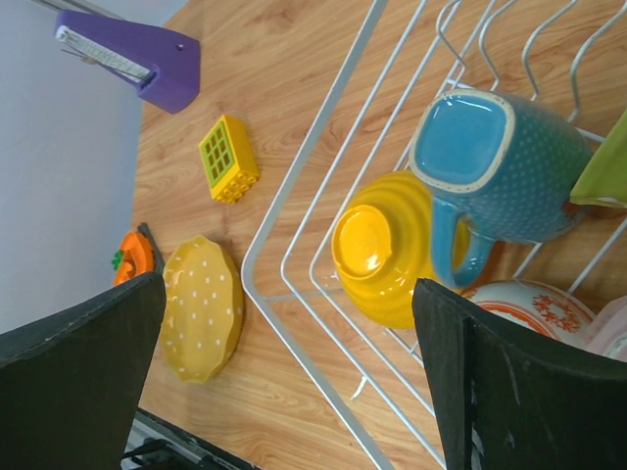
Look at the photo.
[request] Which side of the cup is the inner side, facing the small yellow grid block @ column 230, row 168, in the image, left or right?
1) right
2) left
[reply] 2)
[request] Suppose the robot picks up the small yellow grid block @ column 230, row 168, then the cup. Which way does its hand move between the picks, right or left?
1) right
2) left
[reply] 1)
[request] If depth is the z coordinate along the optical axis, pointing away from the lens, is the depth of the cup higher than that of the small yellow grid block @ column 230, row 168?
1) yes
2) no
[reply] 2)
[request] If a photographer sorted just the small yellow grid block @ column 230, row 168 and the cup into near and far layers, would the cup go in the foreground or the background?
1) the background
2) the foreground
[reply] 2)
